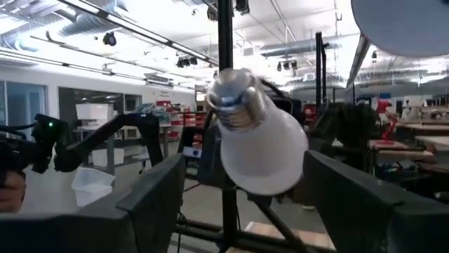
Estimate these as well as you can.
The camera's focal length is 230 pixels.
Operator: What's the fingertip-to-target distance if the target is the lamp shade at (403, 24)? Tell me briefly.
Robot: 18.9 centimetres.
